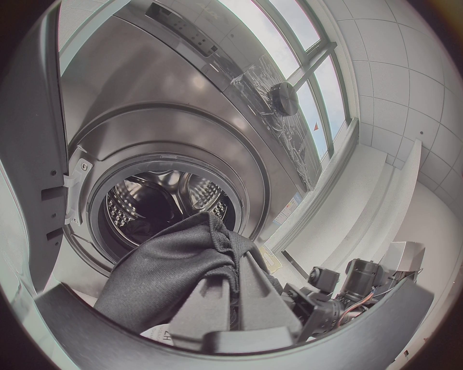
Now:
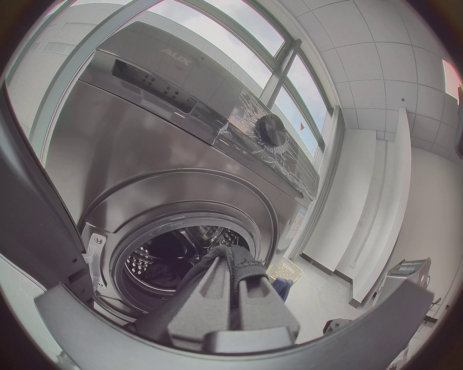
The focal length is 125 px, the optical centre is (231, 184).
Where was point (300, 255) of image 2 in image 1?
[282, 252]
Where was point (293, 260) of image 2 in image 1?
[275, 253]
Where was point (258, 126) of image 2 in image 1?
[272, 90]
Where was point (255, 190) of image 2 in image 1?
[255, 154]
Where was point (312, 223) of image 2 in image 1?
[302, 224]
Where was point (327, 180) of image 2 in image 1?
[327, 186]
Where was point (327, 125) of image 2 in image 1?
[341, 133]
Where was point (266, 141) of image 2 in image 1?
[277, 107]
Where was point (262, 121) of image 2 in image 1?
[276, 88]
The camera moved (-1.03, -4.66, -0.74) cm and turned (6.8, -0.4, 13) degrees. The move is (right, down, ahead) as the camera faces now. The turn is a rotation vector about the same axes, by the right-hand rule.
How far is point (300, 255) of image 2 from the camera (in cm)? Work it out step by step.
Same point in image 1: (282, 252)
Lens distortion: too large to triangulate
Estimated depth ≈ 203.9 cm
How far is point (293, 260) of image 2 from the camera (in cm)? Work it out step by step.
Same point in image 1: (275, 253)
Lens distortion: too large to triangulate
Estimated depth ≈ 180.9 cm
